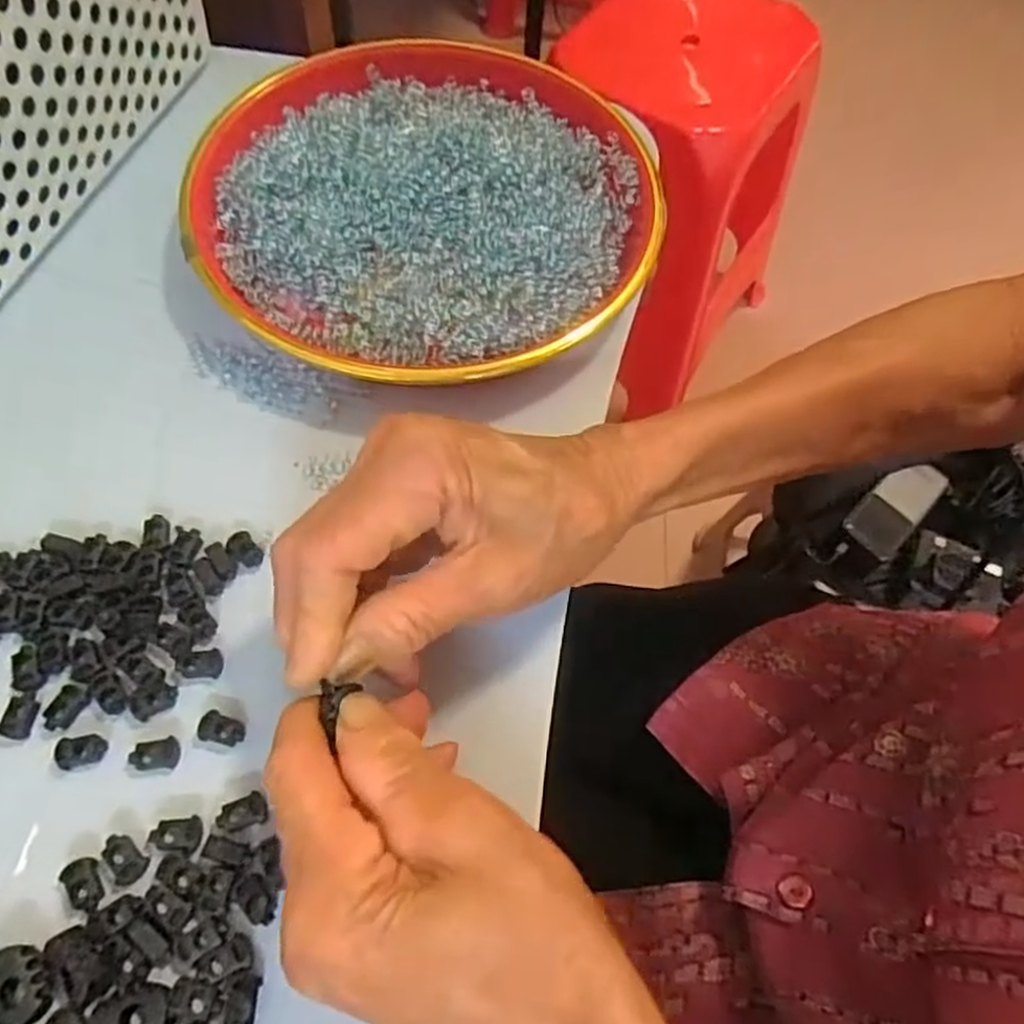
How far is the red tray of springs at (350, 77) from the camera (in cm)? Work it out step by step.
Edge pixels: (178, 212), (666, 212)
Actual size ≈ 23.0 cm
Size in pixels = 666 - 178 = 488 px
Focal length ≈ 770 px
Distance from the camera = focal length × actual size / size in pixels = 770 × 23.0 / 488 = 36.3 cm
